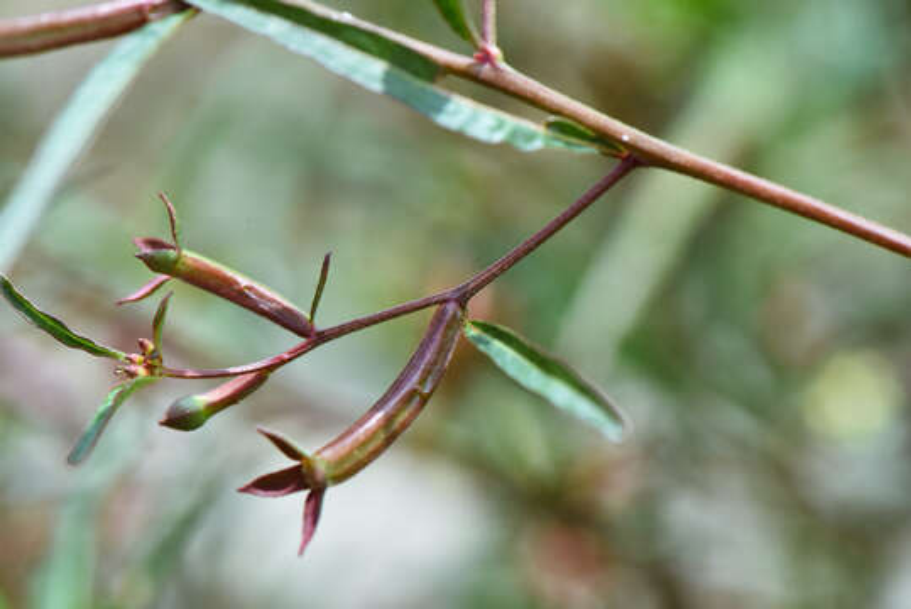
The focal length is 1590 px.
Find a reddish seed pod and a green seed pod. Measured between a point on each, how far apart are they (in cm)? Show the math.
Reddish seed pod: pixel (365, 427), depth ≈ 10.3 cm
Green seed pod: pixel (222, 283), depth ≈ 10.7 cm
Gap in the image plane ≈ 1.4 cm
Depth gap = 10.7 - 10.3 = 0.4 cm
Distance = √(gap in the image plane² + depth gap²) = √(1.4² + 0.4²) = 1.5 cm
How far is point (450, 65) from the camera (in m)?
0.111
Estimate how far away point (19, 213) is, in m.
0.120
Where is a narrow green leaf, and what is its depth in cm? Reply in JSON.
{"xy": [546, 376], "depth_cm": 11.3}
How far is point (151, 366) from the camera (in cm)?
10.7
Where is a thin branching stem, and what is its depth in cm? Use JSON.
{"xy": [433, 298], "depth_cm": 11.0}
